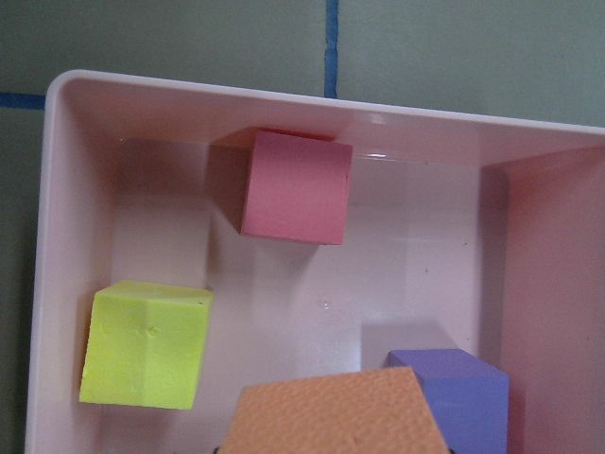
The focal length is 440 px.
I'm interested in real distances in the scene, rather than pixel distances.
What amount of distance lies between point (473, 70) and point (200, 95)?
242mm

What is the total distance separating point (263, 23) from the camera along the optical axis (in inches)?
12.84

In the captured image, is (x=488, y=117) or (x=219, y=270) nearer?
(x=488, y=117)

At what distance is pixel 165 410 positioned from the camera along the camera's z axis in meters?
0.31

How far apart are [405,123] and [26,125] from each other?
24.9 cm

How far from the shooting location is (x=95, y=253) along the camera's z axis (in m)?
0.27

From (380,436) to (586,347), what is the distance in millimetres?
231

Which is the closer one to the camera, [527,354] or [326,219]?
[326,219]

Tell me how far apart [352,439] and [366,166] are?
0.24 m

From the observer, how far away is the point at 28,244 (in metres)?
0.29

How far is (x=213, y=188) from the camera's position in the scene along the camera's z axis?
31.6 cm

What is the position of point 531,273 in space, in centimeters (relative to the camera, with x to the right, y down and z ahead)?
(17.4, 3.4, 33.3)

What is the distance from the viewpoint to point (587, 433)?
278 millimetres

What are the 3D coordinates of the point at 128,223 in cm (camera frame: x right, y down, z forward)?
(-12.1, -0.4, 30.5)

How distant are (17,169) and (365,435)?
28.8 cm

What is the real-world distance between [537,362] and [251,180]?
0.25 metres

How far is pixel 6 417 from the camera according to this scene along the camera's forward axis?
0.956ft

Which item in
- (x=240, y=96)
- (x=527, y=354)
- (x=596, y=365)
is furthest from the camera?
(x=527, y=354)

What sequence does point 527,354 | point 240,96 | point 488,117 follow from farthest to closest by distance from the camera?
1. point 527,354
2. point 488,117
3. point 240,96

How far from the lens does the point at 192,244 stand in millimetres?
313

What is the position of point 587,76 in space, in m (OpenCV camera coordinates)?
(0.247, -0.133, 0.379)

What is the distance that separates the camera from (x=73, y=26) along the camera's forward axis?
0.988ft
